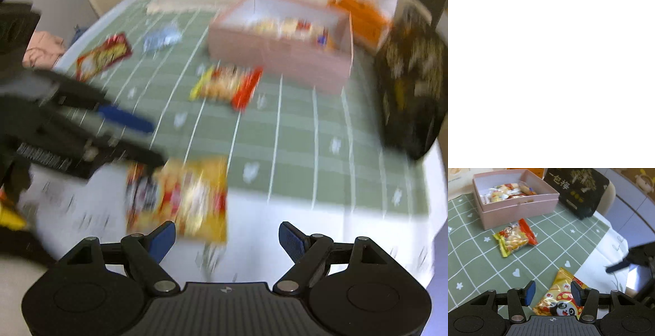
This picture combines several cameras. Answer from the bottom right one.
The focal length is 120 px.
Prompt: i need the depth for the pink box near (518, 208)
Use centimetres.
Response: I'd say 24.6 centimetres.

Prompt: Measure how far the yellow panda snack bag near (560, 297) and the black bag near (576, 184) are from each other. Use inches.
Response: My estimate is 13.1 inches.

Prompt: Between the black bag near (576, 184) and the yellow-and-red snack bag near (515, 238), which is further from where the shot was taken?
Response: I think the black bag.

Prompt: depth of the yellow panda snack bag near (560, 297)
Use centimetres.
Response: The camera is 17.8 centimetres from the yellow panda snack bag near (560, 297).

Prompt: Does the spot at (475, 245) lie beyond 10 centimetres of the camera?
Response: yes

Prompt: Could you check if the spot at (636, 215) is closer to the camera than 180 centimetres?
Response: yes

